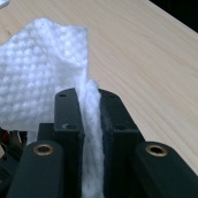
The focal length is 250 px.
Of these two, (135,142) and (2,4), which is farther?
(2,4)

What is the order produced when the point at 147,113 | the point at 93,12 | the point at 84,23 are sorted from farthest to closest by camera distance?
1. the point at 93,12
2. the point at 84,23
3. the point at 147,113

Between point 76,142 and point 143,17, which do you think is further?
point 143,17

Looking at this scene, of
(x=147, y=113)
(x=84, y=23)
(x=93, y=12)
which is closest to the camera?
(x=147, y=113)

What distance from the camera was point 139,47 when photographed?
0.440 metres

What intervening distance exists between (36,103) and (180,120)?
10.69 inches

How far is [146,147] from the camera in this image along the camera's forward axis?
7.3 centimetres

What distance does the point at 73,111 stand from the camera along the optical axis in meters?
0.083

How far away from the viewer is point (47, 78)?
0.115m

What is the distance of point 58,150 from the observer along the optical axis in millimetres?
67

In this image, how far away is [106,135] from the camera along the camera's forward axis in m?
0.083

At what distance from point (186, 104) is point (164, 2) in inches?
52.87

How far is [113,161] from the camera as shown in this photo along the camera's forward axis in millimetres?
78

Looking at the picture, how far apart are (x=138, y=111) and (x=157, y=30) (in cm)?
21.8

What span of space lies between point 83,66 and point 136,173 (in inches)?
2.37

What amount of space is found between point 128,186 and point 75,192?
1.6cm

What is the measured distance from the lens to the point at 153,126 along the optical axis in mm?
329

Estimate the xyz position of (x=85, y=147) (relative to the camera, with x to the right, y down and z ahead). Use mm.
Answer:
(-5, 17, 88)

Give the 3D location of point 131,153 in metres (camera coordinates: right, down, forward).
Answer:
(0.009, 0.016, 0.076)

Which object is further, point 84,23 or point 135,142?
point 84,23

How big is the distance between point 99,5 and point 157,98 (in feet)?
0.833

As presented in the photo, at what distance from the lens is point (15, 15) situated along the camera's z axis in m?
0.427

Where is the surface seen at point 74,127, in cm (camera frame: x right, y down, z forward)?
(-0.8, 0.8, 7.5)
